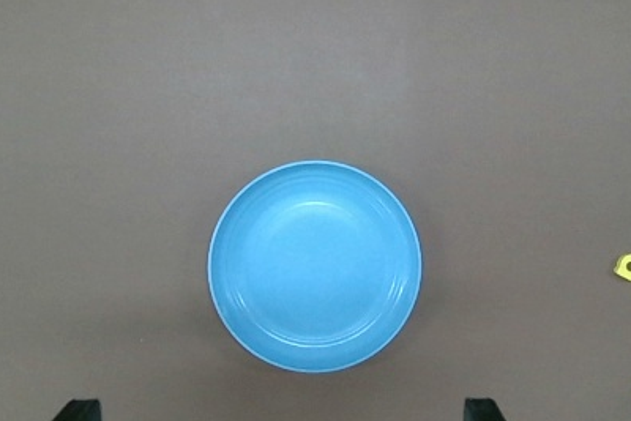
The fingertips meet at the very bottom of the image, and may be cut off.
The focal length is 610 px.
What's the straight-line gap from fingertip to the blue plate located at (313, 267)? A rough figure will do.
42 centimetres
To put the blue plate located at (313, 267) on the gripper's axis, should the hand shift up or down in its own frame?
down
